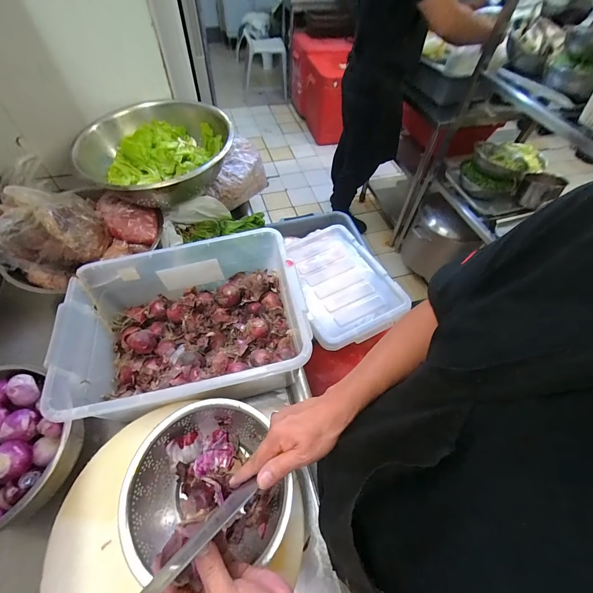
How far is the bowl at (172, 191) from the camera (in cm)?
73.7
